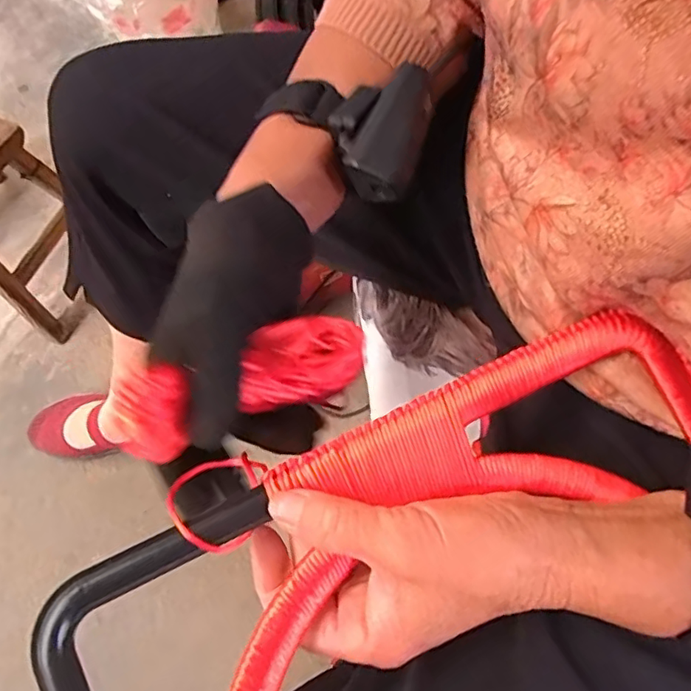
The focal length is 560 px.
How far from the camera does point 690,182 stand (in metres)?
0.21

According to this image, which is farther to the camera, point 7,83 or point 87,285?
point 7,83

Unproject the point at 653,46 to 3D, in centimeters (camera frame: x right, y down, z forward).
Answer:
(10.9, -10.6, 19.8)

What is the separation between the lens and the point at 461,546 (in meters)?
0.22

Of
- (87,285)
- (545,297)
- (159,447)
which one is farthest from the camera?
(87,285)

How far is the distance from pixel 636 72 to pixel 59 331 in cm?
83.6

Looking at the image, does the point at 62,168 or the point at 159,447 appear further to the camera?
the point at 62,168

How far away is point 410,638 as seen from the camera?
22.8 centimetres

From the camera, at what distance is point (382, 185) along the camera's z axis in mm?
297

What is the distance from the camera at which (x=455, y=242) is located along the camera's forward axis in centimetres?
40.6

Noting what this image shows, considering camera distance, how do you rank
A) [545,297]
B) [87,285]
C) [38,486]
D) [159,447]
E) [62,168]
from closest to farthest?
[159,447], [545,297], [62,168], [87,285], [38,486]

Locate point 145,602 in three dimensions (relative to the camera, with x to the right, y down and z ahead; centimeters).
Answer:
(-25.5, 32.7, 71.4)

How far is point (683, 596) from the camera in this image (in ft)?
0.71

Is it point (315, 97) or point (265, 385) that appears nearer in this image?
point (265, 385)

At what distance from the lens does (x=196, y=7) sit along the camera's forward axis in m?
0.86

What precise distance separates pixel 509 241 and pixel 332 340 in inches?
4.23

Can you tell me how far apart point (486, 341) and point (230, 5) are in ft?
3.05

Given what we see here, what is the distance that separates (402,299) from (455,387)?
0.20 metres

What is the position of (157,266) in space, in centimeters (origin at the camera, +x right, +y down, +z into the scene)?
(-17.2, -7.2, 51.2)

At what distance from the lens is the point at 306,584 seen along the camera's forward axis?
24.5cm

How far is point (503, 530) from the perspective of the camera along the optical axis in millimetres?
223

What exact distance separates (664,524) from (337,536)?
137 millimetres

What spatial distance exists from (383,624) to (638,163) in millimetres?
214
